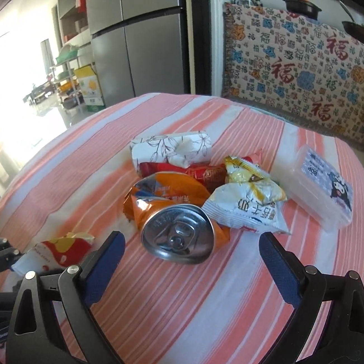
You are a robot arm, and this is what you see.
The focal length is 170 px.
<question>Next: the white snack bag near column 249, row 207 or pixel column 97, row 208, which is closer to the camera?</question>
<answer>The white snack bag near column 249, row 207.</answer>
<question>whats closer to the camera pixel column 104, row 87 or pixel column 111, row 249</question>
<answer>Pixel column 111, row 249.</answer>
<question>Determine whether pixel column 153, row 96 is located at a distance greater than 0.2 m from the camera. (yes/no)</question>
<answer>Yes.</answer>
